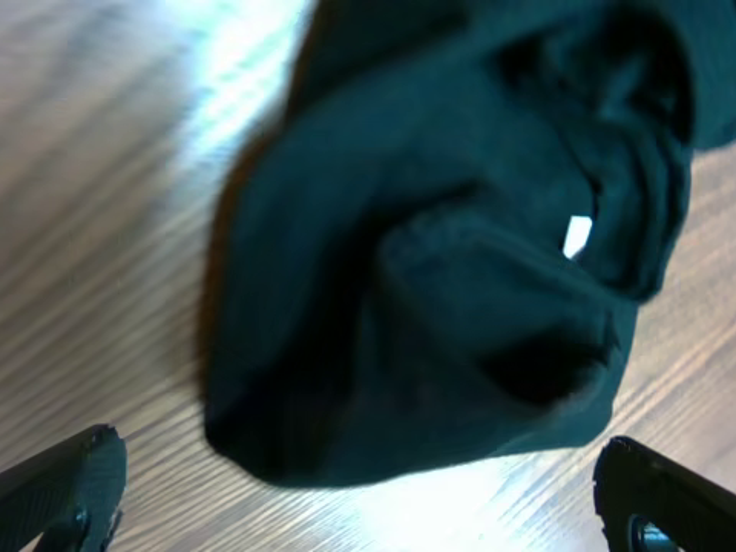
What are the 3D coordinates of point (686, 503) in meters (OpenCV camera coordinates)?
(0.045, 0.032, 0.070)

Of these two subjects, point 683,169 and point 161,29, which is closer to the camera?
point 161,29

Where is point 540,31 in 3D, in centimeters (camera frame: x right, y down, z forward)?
(7.1, -10.1, 20.4)

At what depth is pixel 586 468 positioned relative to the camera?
0.310m

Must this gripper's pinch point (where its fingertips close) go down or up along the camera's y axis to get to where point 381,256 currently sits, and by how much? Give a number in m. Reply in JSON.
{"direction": "up", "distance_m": 0.042}

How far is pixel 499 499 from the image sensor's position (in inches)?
11.38

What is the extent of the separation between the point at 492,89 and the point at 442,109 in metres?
0.025

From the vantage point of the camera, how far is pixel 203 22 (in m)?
0.161

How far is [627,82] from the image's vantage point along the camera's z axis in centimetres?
22.4

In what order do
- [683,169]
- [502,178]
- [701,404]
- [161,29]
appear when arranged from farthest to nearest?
[701,404] → [683,169] → [502,178] → [161,29]

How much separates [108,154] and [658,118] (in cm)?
24.0

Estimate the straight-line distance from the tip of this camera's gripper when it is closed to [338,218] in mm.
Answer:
121

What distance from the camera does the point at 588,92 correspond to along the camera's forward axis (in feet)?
0.723

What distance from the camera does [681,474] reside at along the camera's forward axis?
74 millimetres

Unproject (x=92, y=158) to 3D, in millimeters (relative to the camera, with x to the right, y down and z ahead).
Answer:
(-90, -38, 162)

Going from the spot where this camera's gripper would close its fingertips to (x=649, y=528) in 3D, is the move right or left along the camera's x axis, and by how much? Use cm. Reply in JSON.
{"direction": "right", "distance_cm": 4.7}

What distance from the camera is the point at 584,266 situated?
0.833ft

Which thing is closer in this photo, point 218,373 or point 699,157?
point 218,373

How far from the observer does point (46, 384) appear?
179 millimetres

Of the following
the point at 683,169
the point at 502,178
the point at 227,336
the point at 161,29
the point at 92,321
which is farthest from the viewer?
the point at 683,169

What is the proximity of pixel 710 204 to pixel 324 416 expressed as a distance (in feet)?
0.782

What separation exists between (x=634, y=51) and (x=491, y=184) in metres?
0.087

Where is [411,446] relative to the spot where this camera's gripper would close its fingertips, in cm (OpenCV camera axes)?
(2.1, 4.1, 12.4)

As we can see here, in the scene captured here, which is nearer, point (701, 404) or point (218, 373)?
point (218, 373)

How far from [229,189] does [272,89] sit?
38mm

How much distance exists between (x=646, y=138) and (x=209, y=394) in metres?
0.233

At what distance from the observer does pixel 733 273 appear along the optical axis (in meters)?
0.300
